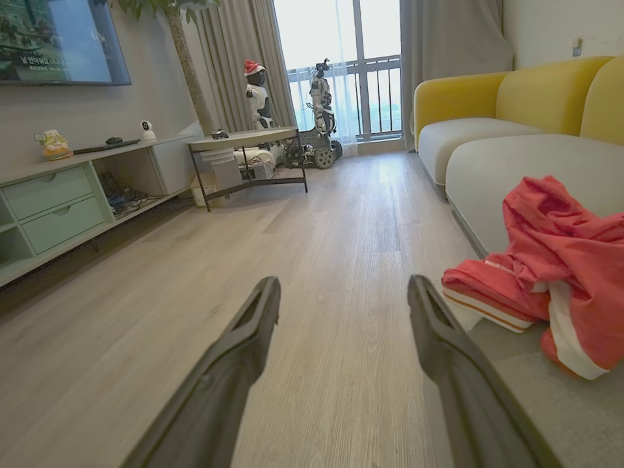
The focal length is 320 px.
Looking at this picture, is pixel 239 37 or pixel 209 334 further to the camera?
pixel 239 37

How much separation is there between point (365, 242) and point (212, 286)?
2.180 ft

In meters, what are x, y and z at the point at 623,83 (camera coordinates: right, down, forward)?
(1.144, -0.557, 1.060)

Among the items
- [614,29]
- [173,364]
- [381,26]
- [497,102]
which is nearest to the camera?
[173,364]

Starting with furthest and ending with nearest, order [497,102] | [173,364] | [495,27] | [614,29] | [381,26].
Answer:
[381,26] → [495,27] → [497,102] → [614,29] → [173,364]

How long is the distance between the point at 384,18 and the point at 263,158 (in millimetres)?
1918

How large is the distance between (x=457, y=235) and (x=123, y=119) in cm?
231.4

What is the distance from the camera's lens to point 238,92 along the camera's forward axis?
3405mm

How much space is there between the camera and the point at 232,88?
3391 mm

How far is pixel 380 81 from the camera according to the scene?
3448 mm

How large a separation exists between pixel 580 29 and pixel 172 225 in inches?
108.09

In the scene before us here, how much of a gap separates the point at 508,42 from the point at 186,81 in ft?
9.56

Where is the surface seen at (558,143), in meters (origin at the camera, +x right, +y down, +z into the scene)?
(0.915, -0.337, 1.113)

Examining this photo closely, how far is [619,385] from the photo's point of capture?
0.24 metres

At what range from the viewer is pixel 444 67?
297.9cm

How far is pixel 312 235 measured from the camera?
1626mm

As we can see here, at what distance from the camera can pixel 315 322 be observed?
97.4 cm

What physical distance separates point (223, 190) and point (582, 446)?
2304 millimetres

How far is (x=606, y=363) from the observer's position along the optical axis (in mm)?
230

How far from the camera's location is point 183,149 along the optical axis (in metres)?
2.29

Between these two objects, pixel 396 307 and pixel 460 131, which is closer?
pixel 396 307

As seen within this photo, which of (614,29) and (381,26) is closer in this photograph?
(614,29)

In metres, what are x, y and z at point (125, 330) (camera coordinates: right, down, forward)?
(-0.615, 0.321, 1.121)
